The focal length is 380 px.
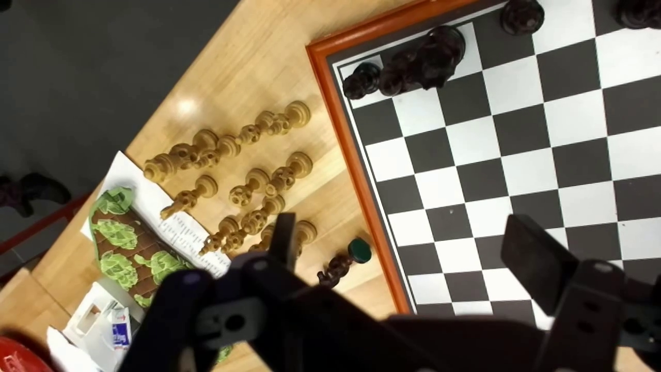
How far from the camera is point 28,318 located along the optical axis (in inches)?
33.25

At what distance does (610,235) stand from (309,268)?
0.33m

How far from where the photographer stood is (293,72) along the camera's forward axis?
39.0 cm

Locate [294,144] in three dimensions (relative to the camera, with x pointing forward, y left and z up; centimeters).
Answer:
(42.6, 4.2, 4.6)

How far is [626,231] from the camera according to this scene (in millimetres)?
328

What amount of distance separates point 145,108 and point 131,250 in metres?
1.29

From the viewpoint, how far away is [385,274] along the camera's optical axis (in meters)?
0.44

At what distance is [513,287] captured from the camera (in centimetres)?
38.7

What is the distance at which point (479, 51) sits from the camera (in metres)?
0.31

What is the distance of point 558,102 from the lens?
0.30 meters

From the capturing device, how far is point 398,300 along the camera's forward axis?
446 millimetres

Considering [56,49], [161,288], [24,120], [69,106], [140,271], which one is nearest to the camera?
[161,288]

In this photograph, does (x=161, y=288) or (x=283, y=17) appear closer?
(x=161, y=288)

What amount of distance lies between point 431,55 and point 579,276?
0.505 ft

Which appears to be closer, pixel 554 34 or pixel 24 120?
pixel 554 34

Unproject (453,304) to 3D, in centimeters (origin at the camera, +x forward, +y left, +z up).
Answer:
(42.0, -13.6, -13.2)

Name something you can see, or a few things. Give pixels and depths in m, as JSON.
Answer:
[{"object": "chessboard", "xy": [524, 124], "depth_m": 0.320}]

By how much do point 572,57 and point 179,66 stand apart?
1517mm
